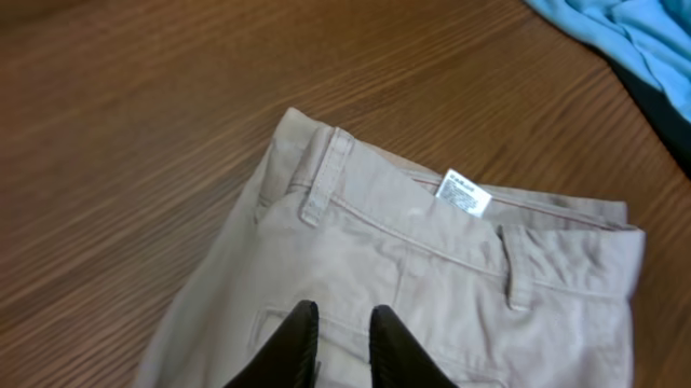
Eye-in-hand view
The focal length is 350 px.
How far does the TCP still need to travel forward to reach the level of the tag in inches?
5.7 in
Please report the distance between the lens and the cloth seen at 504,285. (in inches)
8.2 in
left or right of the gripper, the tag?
right
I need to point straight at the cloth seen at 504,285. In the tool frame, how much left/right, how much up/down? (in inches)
3.7 in right, then 2.7 in down
